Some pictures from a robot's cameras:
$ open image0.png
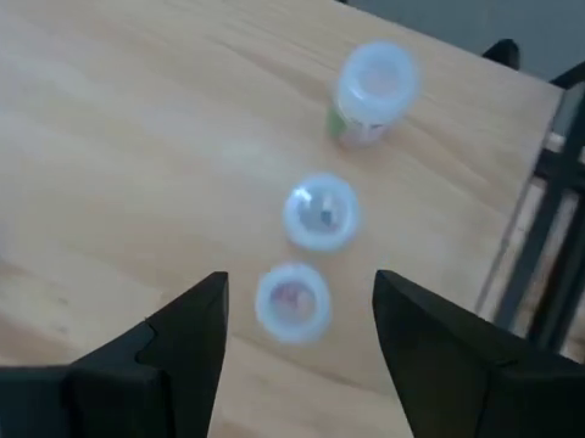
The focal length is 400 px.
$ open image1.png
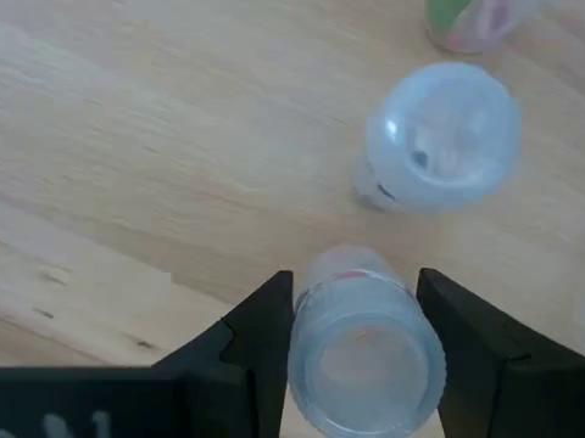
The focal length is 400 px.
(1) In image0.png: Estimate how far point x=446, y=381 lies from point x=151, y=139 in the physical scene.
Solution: Roughly 20.5 cm.
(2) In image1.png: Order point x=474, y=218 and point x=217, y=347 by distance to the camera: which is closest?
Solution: Point x=217, y=347.
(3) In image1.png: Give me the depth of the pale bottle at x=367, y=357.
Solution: Roughly 7.8 cm.
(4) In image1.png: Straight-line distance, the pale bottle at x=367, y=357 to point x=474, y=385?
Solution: Roughly 2.0 cm.
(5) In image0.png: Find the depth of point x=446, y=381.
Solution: Roughly 7.3 cm.
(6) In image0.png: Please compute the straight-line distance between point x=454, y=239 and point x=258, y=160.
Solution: Roughly 11.8 cm.
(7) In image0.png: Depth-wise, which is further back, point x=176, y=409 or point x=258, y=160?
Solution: Point x=258, y=160.
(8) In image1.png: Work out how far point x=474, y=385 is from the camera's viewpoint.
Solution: Roughly 6.6 cm.
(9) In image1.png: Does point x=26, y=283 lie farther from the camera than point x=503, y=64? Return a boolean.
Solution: True
